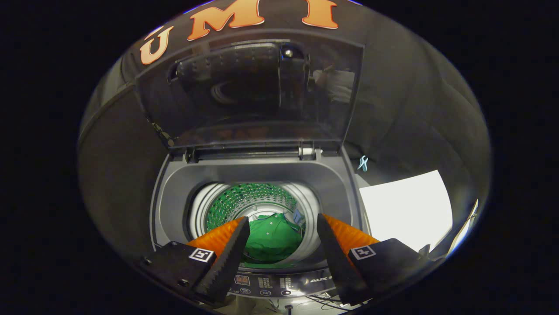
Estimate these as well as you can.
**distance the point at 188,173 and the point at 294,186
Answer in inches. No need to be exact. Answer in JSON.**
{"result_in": 9}

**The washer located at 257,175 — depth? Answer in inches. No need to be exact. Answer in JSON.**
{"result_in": 11}

